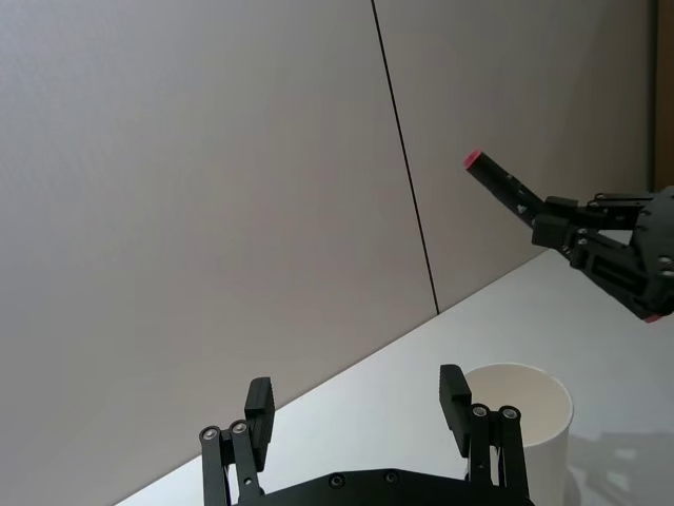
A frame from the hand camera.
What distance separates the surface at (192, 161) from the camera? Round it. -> 17 inches
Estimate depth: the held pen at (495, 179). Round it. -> 10 inches
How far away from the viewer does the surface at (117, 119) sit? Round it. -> 15 inches
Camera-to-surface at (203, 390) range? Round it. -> 19 inches
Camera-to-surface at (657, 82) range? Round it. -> 30 inches
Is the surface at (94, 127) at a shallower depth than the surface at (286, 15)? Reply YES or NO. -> YES
